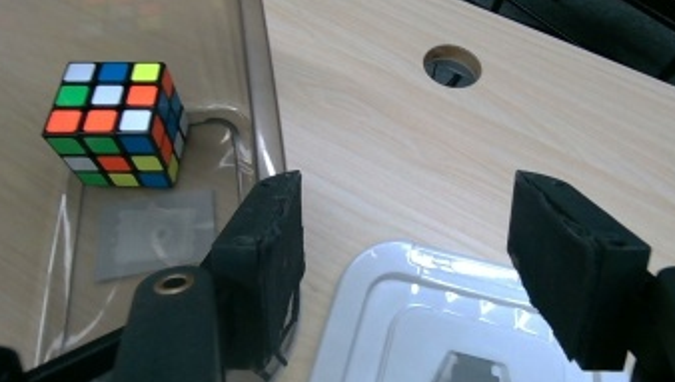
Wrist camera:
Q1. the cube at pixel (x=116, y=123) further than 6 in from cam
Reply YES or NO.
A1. YES

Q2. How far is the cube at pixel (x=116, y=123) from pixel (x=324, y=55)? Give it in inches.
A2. Just about 6.9 in.

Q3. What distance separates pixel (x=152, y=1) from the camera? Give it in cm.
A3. Roughly 25.6 cm from the viewpoint.

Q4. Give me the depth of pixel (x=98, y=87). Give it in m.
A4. It's about 0.256 m away.

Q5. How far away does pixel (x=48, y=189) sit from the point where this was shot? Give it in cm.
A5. About 29.7 cm.

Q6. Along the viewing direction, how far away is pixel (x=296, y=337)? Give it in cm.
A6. Pixel (x=296, y=337) sits about 25.3 cm away.

